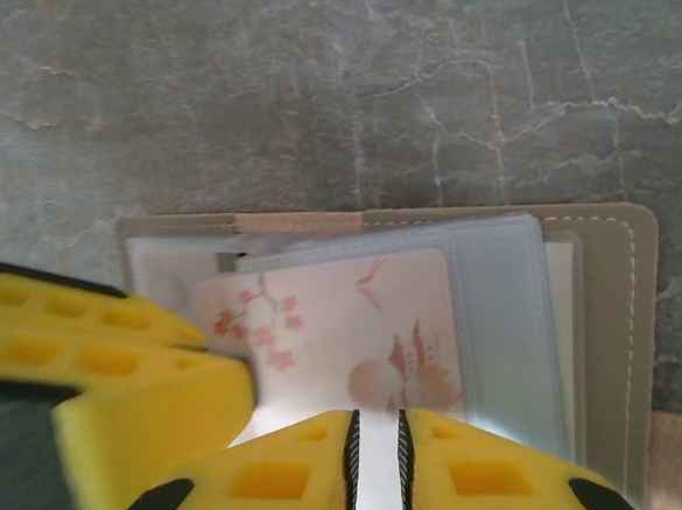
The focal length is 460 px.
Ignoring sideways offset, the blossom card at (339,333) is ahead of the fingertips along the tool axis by 1.4cm.
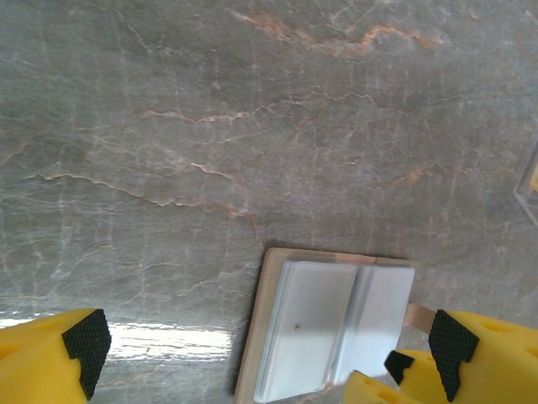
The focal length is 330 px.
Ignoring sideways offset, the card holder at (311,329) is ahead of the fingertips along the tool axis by 9.2cm.
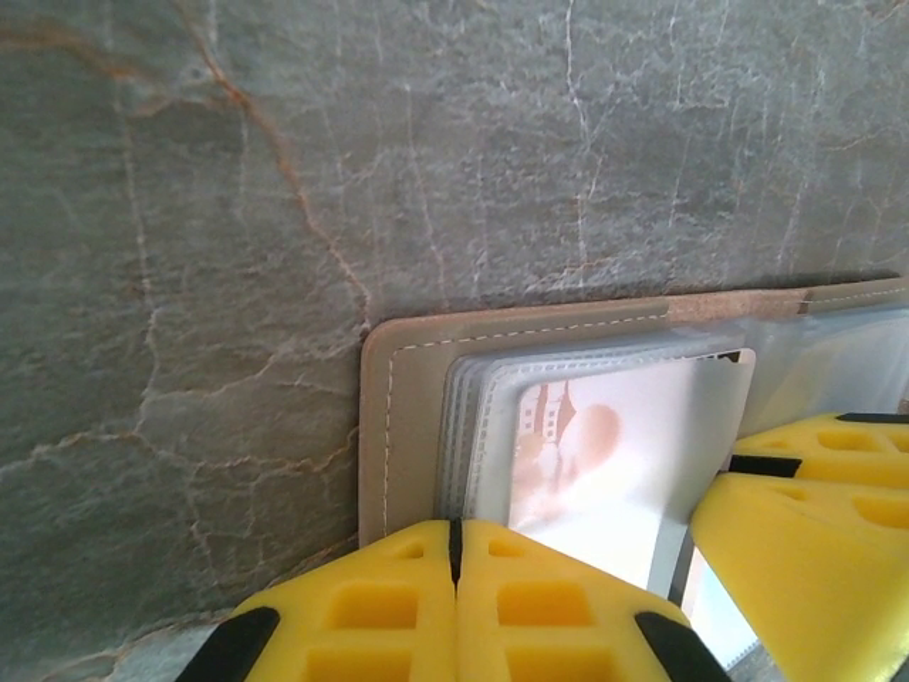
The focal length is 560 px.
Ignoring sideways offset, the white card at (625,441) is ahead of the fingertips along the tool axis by 1.4cm.
